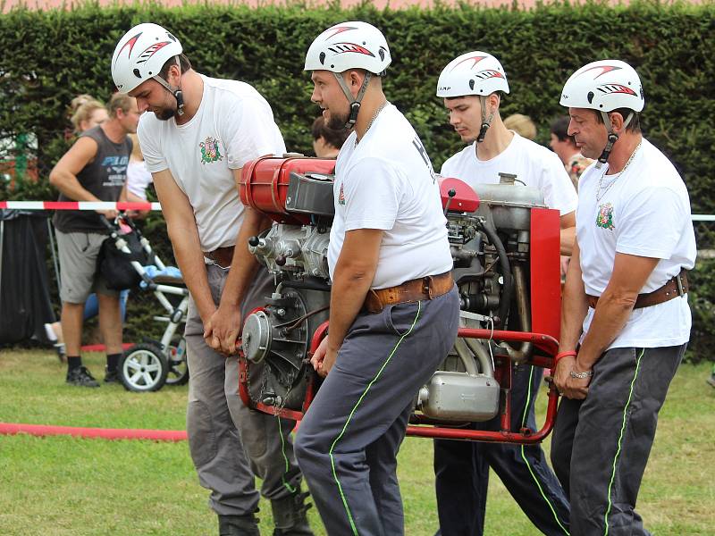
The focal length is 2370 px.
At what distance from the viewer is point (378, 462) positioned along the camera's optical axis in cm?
889

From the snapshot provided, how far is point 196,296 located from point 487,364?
1630mm

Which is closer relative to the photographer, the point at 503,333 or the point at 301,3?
the point at 503,333

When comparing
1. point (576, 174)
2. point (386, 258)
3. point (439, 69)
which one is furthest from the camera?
point (439, 69)

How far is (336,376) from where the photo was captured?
8.40 m

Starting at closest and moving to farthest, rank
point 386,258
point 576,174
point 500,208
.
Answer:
point 386,258, point 500,208, point 576,174

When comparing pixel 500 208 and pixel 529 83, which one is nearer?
pixel 500 208

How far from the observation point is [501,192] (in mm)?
9977

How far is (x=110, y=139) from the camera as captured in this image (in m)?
18.7

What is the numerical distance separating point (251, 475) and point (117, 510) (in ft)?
4.10

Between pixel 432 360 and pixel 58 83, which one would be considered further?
pixel 58 83

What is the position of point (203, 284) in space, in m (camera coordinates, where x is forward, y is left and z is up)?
(10.66, 0.69, -0.07)

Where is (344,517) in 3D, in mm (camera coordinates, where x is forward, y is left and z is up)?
(8289, 45, -872)

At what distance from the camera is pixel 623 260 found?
340 inches

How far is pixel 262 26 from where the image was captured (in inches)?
832

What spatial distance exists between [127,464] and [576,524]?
483 cm

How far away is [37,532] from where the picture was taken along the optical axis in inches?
430

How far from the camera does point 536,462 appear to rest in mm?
10594

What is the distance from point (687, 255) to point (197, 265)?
8.57 feet

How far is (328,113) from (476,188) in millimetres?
1686

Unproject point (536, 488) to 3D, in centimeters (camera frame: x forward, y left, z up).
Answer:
(1048, -79, -97)

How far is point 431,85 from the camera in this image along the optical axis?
21000 millimetres

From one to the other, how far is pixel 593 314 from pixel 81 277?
9821 mm
